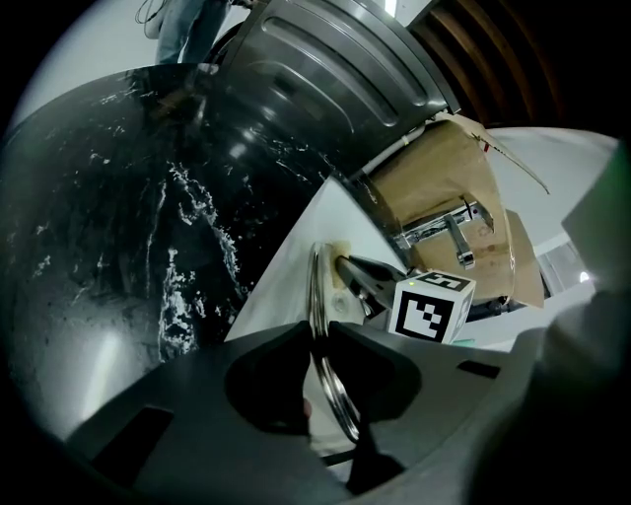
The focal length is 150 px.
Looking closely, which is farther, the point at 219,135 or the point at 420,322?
the point at 420,322

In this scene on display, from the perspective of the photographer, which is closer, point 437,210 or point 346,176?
point 346,176

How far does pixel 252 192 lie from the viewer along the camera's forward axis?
0.092m

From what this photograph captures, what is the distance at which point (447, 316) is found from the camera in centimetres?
10.2

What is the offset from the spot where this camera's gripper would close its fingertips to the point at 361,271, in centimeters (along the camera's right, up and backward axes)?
(6.0, 2.2, -10.7)

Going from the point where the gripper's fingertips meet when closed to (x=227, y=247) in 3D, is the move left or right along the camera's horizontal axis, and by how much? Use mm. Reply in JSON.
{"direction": "left", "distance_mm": 54}

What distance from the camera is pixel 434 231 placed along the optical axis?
26.6 centimetres

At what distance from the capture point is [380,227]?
251 millimetres

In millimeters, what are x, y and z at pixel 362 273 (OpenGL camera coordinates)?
(68, -34, -213)

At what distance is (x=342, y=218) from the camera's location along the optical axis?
0.268 m

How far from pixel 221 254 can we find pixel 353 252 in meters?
0.278

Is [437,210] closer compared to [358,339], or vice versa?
[358,339]

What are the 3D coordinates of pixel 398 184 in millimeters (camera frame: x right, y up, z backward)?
(211, 169, -334)

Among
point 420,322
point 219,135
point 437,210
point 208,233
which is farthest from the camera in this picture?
point 437,210

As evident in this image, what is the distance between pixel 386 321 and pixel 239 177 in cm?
20.1

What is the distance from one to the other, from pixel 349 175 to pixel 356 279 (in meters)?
0.165

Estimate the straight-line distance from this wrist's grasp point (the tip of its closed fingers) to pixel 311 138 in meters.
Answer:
0.228

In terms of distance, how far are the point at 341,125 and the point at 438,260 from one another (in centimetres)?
46.3

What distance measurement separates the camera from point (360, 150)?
1.208 feet

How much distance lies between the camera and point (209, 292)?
0.057 meters

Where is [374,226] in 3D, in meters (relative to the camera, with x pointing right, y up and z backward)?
(0.108, 0.046, -0.265)

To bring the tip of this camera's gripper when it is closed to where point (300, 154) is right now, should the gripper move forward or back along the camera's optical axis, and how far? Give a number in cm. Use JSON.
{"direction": "forward", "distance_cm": 3.8}

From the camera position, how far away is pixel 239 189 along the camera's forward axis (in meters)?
0.085

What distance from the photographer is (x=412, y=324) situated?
126 mm

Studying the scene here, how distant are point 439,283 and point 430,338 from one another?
0.056m

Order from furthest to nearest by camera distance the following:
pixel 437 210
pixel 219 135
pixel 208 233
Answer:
pixel 437 210, pixel 219 135, pixel 208 233

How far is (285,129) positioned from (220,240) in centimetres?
16.4
